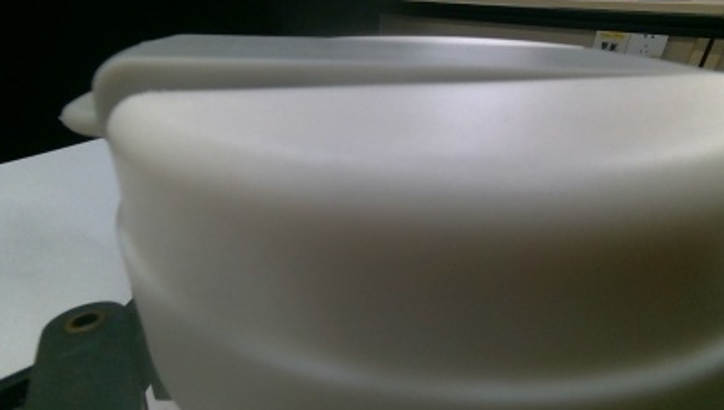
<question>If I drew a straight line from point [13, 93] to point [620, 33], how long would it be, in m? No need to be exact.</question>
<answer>1.40 m</answer>
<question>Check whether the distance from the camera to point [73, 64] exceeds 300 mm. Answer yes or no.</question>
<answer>yes</answer>
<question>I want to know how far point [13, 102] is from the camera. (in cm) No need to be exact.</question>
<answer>65 cm</answer>
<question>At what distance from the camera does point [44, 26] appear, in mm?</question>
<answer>652 mm</answer>
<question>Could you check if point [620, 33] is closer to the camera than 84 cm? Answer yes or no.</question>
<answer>no</answer>
